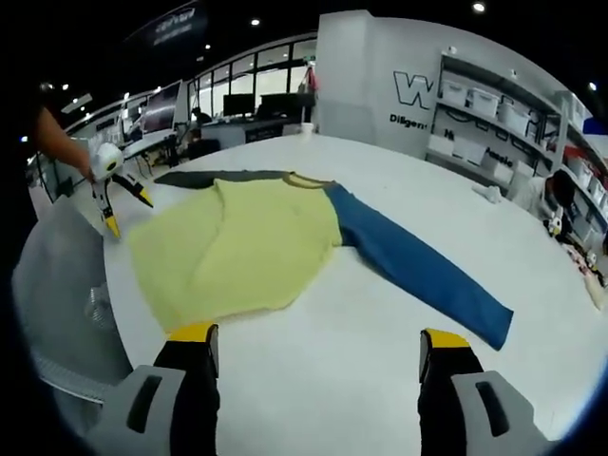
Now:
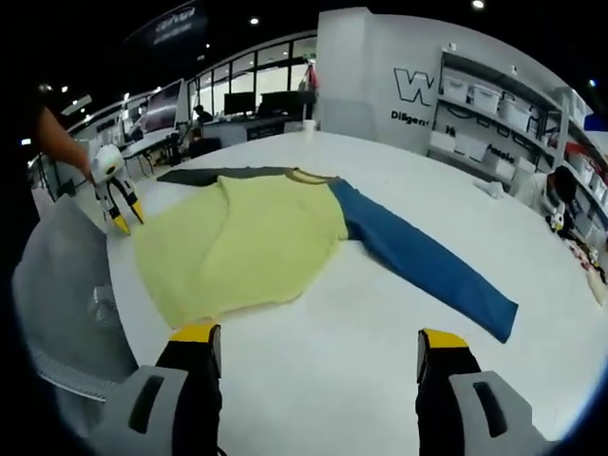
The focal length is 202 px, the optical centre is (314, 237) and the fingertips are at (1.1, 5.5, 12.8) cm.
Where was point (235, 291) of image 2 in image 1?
[229, 296]
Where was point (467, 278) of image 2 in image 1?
[462, 285]
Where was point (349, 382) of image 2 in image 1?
[342, 387]
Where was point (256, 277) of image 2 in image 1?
[251, 283]
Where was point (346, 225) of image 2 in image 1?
[340, 231]
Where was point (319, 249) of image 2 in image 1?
[314, 254]
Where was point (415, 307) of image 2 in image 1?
[409, 313]
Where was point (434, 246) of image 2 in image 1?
[429, 252]
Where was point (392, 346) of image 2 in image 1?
[385, 352]
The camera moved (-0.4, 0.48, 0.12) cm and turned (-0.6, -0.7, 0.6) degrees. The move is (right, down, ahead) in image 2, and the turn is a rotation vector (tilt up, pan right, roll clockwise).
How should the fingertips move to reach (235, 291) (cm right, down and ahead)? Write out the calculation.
In image 1: (229, 296)
Lens distortion: small
Without the rotation = (229, 296) rotated by (0.6, 0.7, -0.6) degrees = (233, 294)
Parallax in y = 294 − 291 = 3 px, too small to triangulate
Depth ≈ 20.6 cm
Right of the camera ≈ -8.8 cm
Down from the camera ≈ 6.1 cm
Offset = (right, down, depth) − fingertips = (-8.8, 6.1, 20.6) − (1.1, 5.5, 12.8) = (-9.9, 0.6, 7.8) cm
Between the fingers? no
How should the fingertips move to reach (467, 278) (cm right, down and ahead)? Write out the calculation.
In image 1: (462, 285)
Lens distortion: too large to triangulate
Depth ≈ 22.8 cm
Right of the camera ≈ 22.5 cm
Down from the camera ≈ 6.1 cm
Offset = (right, down, depth) − fingertips = (22.5, 6.1, 22.8) − (1.1, 5.5, 12.8) = (21.4, 0.6, 10.0) cm
Between the fingers? no
